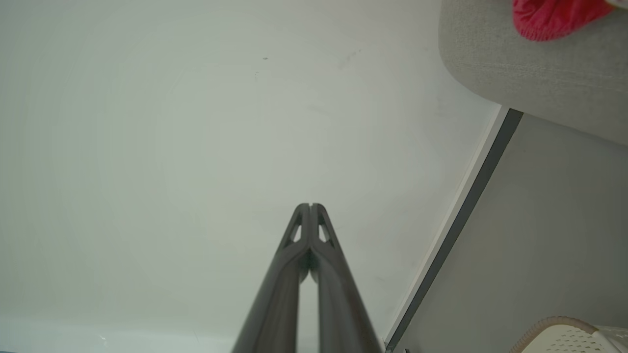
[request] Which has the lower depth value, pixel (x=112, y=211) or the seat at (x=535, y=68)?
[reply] The seat at (x=535, y=68)
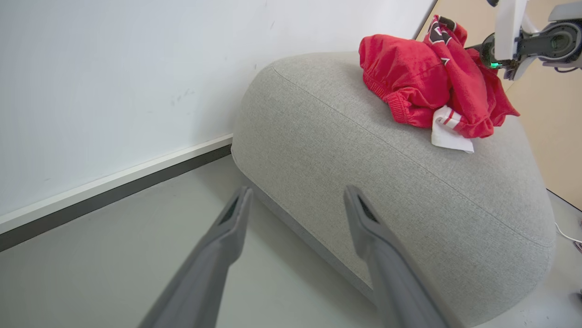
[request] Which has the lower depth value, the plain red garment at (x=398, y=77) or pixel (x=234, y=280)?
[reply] The plain red garment at (x=398, y=77)
